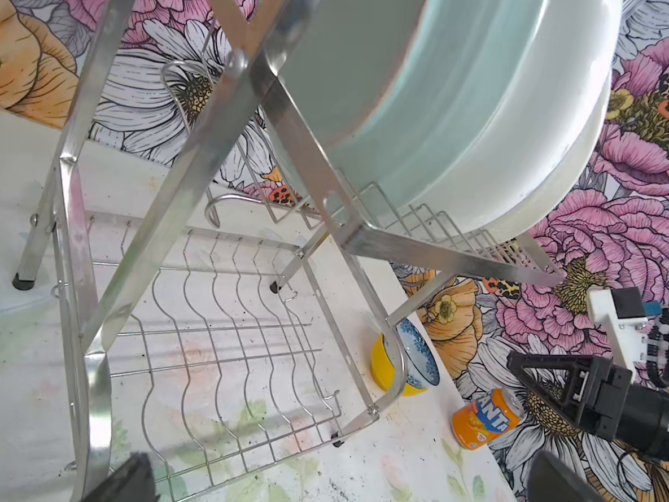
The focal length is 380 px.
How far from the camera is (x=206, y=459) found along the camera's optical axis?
36.8 cm

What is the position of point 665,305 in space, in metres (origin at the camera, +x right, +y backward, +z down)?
(0.566, -0.634, 0.087)

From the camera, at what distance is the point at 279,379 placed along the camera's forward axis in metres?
0.493

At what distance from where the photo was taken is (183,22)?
51.5cm

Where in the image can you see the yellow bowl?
(383, 365)

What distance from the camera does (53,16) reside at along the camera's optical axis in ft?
1.511

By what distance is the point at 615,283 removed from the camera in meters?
0.687

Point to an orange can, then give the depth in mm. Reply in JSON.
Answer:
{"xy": [488, 418], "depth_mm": 627}

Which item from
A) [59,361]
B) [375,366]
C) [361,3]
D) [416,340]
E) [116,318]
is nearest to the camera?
[361,3]

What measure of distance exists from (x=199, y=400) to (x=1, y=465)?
6.29 inches

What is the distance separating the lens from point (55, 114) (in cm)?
53.7

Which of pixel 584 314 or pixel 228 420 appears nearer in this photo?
pixel 228 420

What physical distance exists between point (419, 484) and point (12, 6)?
75.4cm

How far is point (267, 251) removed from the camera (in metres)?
0.657

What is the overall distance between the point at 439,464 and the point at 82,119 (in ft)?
2.036

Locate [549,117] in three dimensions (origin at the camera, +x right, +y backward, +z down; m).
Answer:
(0.102, -0.180, -0.059)

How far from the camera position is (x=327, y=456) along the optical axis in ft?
1.525

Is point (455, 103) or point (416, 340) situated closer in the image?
point (455, 103)

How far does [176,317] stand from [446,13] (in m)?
0.417
